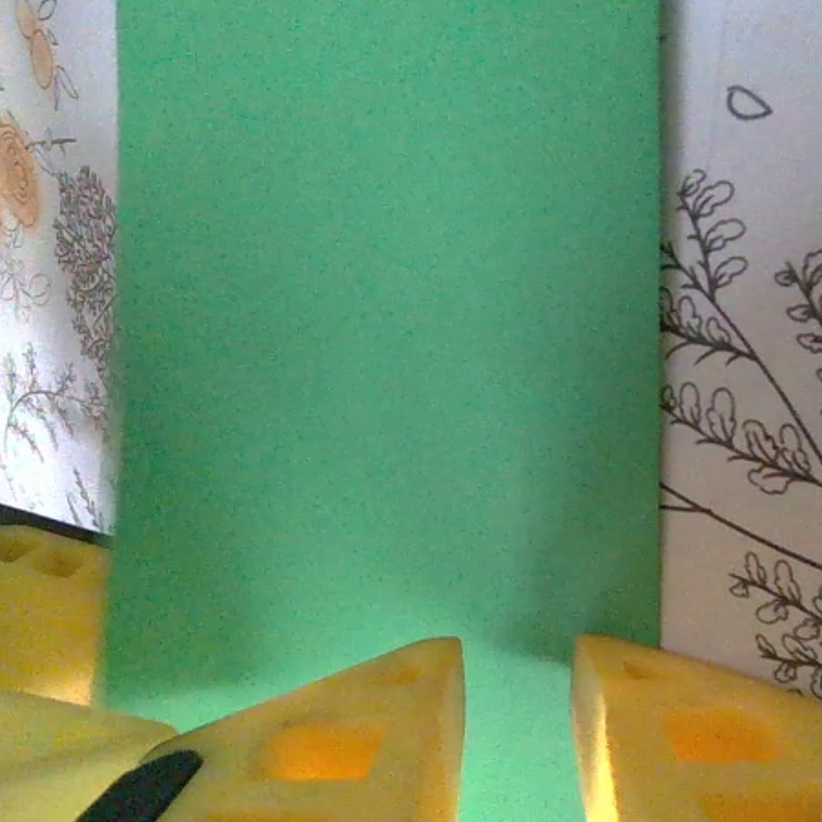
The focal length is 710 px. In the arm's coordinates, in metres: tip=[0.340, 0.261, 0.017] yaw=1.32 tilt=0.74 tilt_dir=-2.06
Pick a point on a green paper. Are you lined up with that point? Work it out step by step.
Green paper: pixel (390, 166)
Spot straight below the gripper: (539, 658)
Gap right in the picture ≈ -0.021 m
Gap up in the picture ≈ 0.064 m
Picture right, in the arm's axes = (cos(yaw), sin(yaw)) = (cos(1.32), sin(1.32)) = (0.248, 0.969)
Picture up, in the arm's axes = (-sin(yaw), cos(yaw)) = (-0.969, 0.248)
Move = gap right × picture right + gap up × picture up = -0.021 × (0.248, 0.969) + 0.064 × (-0.969, 0.248) = (-0.067, -0.004) m
Goal = tip + move = (0.340, 0.261) + (-0.067, -0.004) = (0.273, 0.257) m
Distance to move = √((-0.067)² + (-0.004)²) = 0.067 m
Lined up (within 0.02 m)? 0.067 ≥ 0.02, so no
